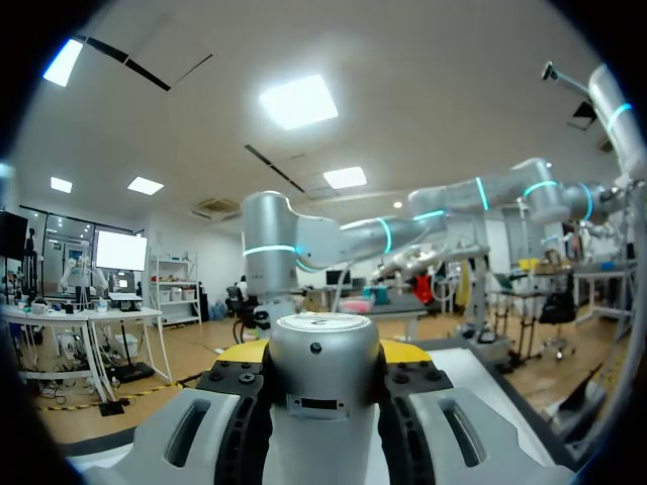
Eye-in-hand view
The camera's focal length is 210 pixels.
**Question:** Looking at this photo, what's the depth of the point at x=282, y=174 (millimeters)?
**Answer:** 3126 mm

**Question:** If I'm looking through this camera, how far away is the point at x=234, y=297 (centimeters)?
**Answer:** 493.2 cm

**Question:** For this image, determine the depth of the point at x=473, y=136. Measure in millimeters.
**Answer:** 2042 mm

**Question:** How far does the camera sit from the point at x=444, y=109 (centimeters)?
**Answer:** 169.0 cm

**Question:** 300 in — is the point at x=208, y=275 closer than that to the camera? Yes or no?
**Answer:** yes

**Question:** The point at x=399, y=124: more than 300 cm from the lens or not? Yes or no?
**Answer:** no

